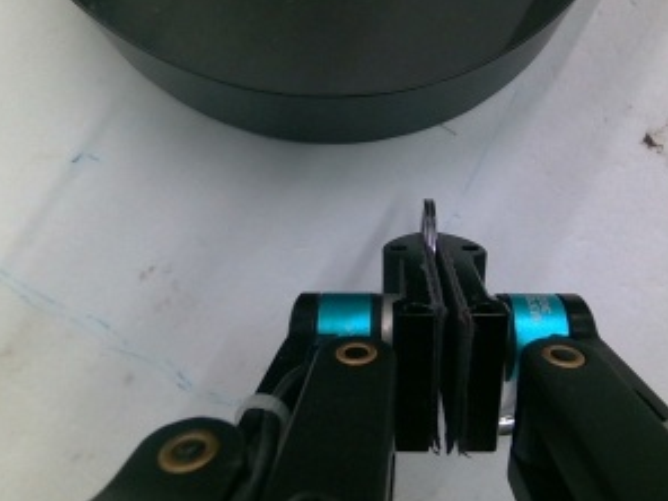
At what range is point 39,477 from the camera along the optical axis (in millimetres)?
124

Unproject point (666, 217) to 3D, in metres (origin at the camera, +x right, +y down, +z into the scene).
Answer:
(0.091, -0.009, 0.126)

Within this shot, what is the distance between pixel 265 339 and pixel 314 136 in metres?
0.053

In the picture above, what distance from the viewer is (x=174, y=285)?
0.421 ft

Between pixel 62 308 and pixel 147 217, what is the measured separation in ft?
0.100

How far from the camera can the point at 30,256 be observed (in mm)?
131

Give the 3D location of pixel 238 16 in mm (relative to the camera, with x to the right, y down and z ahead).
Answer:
(-26, -64, 136)

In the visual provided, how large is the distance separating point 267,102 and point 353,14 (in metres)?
0.047

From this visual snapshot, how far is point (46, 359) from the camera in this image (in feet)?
0.417

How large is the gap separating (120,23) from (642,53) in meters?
0.145

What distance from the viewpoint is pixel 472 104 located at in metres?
0.128

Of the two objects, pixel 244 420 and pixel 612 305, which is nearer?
pixel 244 420

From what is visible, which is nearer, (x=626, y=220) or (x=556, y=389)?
(x=556, y=389)

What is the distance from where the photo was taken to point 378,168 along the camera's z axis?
130 millimetres

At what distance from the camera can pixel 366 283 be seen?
0.414 feet

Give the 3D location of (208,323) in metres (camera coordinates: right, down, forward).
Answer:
(-0.031, 0.018, 0.127)

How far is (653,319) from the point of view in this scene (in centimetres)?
12.2

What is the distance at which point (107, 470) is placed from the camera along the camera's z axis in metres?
0.123

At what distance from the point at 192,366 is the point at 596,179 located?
0.117 m

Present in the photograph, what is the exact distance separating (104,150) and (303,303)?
0.081 m

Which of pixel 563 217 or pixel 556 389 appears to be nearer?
pixel 556 389
